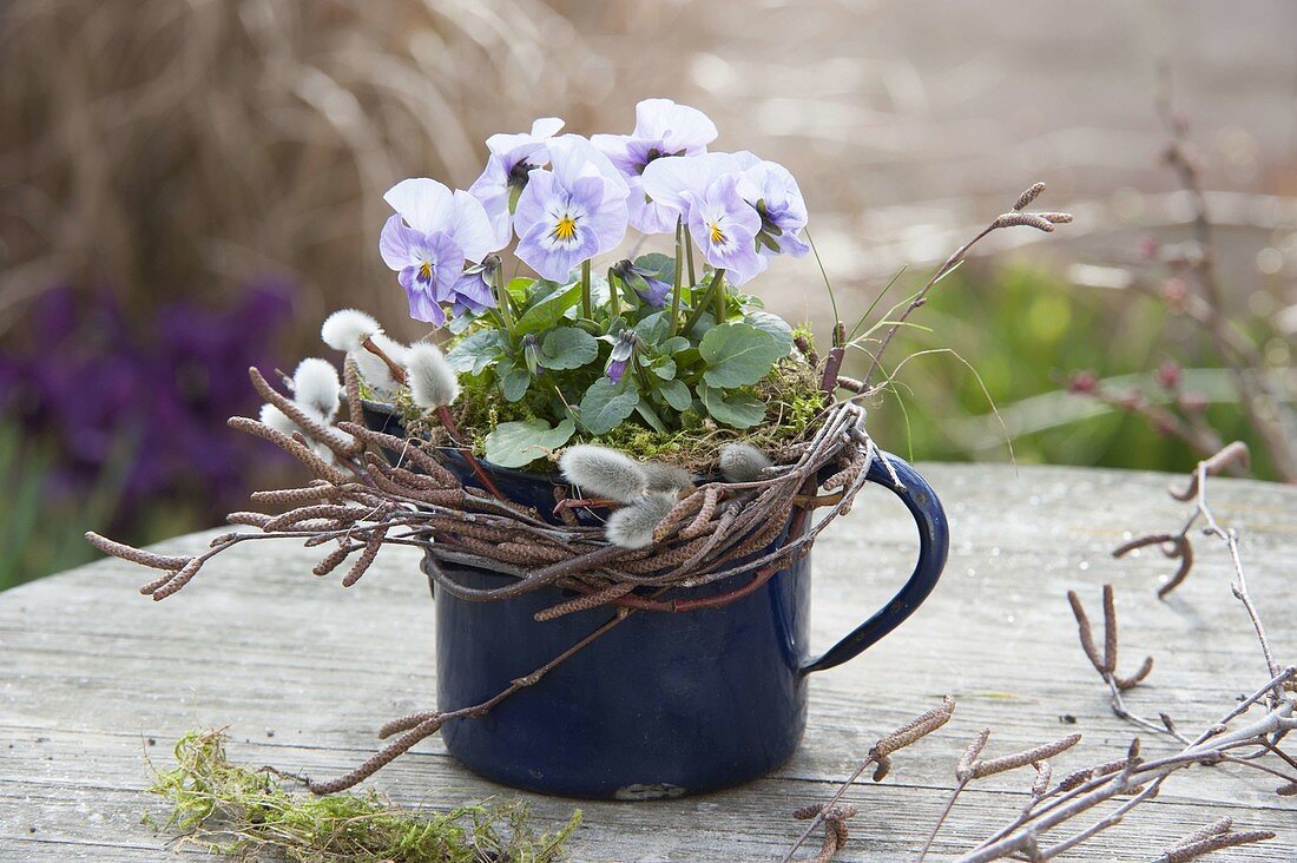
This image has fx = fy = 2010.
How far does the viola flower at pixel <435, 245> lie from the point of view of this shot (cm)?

47.2 centimetres.

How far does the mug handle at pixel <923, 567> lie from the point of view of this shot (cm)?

49.3 centimetres.

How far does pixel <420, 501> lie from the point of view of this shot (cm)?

47.0 centimetres.

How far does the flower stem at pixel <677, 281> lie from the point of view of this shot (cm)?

48.0 centimetres.

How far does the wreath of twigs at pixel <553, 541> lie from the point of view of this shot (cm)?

47.0 centimetres.

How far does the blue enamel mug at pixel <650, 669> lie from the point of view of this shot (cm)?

48.8 centimetres.

